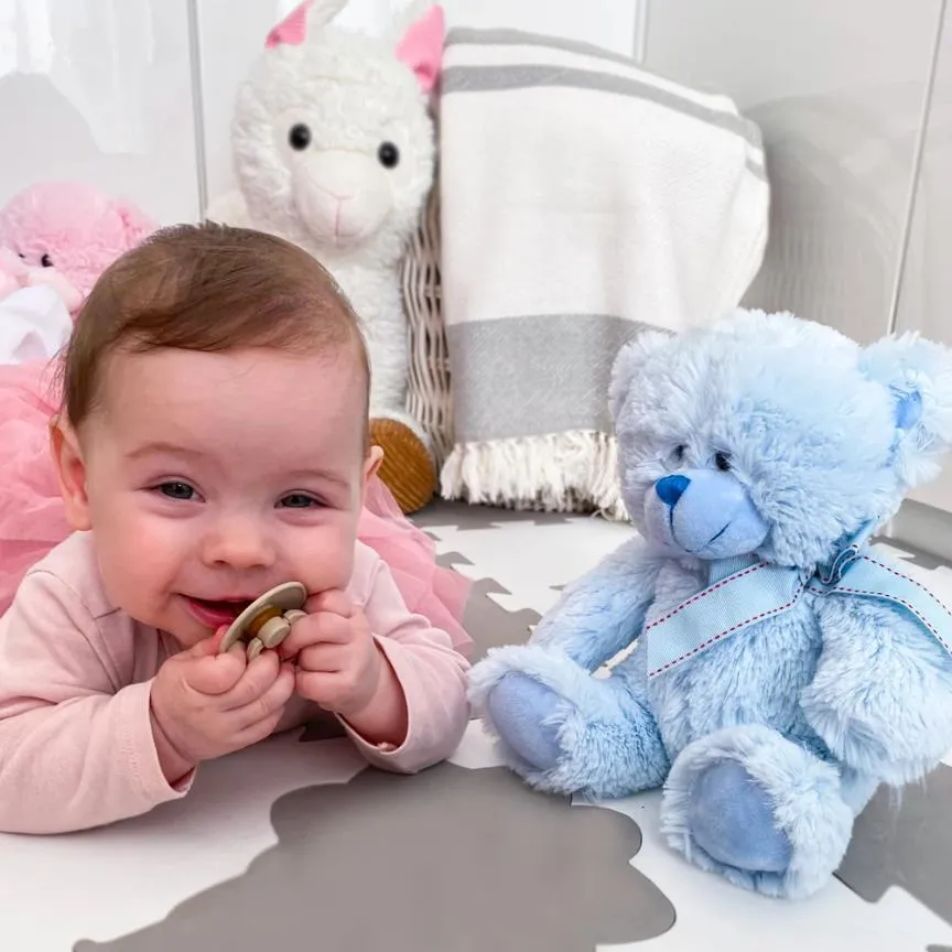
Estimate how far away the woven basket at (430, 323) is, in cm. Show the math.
Endpoints: (428, 196), (439, 468)
Actual size ≈ 34.4 cm
Size in the image = sqrt((439 - 428)^2 + (468 - 196)^2) = 272 px
Focal length ≈ 970 px
Distance from the camera = focal length * actual size / size in the image = 970 * 34.4 / 272 = 122.7 cm
